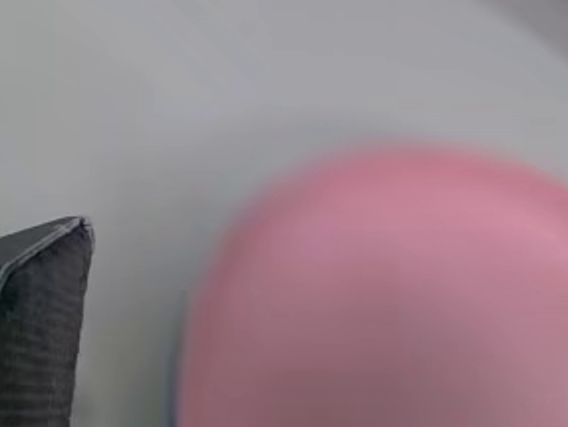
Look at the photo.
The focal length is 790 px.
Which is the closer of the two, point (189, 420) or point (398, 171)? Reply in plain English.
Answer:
It's point (189, 420).
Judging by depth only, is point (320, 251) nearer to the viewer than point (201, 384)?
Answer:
no
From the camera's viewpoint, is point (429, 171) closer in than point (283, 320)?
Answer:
no
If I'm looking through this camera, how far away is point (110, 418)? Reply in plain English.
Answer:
The camera is 18.4 centimetres from point (110, 418).
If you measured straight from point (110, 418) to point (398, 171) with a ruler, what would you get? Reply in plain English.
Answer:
~11.2 centimetres
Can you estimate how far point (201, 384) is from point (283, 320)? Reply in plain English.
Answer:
Somewhere around 3.3 centimetres.
